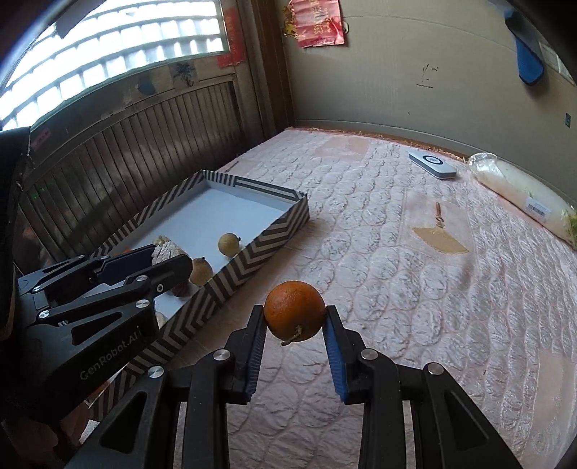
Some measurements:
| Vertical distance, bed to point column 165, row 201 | 0.024 meters. |
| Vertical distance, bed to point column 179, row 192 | 0.023 meters. |
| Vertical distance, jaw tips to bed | 0.048 meters. |
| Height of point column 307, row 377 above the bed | 0.000 meters. |
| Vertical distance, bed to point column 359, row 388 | 0.085 meters. |
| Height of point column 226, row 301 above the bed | 0.000 meters. |
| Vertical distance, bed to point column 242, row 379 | 0.089 meters. |
